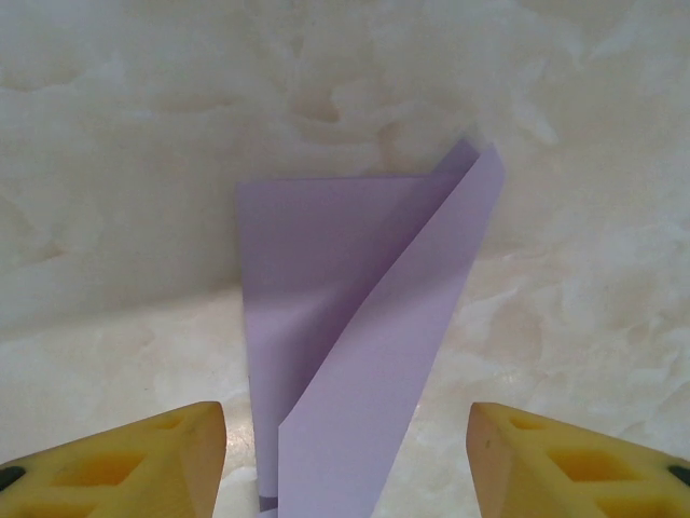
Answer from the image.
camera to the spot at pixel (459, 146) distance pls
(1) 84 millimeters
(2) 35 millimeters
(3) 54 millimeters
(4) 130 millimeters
(4)

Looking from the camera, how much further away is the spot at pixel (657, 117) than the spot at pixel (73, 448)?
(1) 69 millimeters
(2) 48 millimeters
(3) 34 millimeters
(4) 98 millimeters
(1)

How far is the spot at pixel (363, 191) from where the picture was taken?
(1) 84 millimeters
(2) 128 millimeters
(2)

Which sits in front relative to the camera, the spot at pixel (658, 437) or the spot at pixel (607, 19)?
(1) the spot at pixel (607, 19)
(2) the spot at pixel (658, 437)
(1)

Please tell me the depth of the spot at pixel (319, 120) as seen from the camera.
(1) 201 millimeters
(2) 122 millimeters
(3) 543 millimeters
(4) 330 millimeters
(2)

